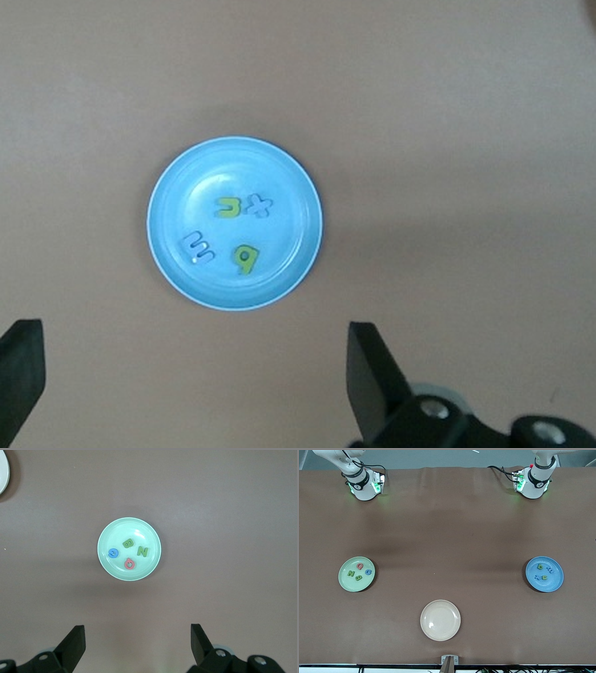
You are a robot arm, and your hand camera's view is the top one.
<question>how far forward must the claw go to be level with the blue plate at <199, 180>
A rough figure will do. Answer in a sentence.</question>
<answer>Counting only the direction the gripper points, the blue plate at <199, 180> is ahead of the jaw tips by 0.44m.</answer>
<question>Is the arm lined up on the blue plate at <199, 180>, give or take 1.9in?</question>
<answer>Yes</answer>
